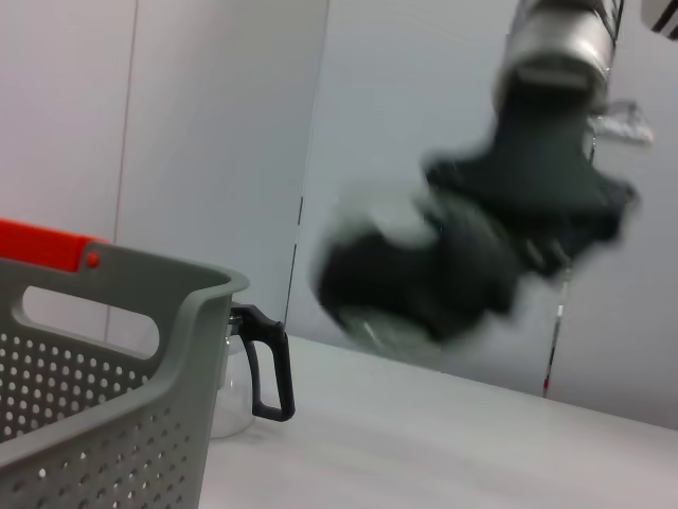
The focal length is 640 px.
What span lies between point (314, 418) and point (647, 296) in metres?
0.490

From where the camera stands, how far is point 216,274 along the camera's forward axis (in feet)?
1.173

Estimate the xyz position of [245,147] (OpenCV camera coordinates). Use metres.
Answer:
(-0.108, -0.138, 0.806)

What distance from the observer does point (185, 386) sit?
0.299 meters

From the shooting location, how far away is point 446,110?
2.978ft

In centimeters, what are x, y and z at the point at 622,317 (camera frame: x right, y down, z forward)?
(39.0, 7.9, 87.5)

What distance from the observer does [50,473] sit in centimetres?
22.3

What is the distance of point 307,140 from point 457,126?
0.220 m

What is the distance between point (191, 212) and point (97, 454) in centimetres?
50.2

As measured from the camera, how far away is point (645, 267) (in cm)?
86.1

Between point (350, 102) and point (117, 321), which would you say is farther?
point (350, 102)

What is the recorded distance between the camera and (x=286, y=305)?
3.300 feet

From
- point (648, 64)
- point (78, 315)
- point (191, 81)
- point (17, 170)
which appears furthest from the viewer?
point (648, 64)

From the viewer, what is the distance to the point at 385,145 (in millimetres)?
937

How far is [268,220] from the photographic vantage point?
89.8cm

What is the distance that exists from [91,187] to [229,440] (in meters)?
0.261

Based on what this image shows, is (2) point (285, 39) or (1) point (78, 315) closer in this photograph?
(1) point (78, 315)
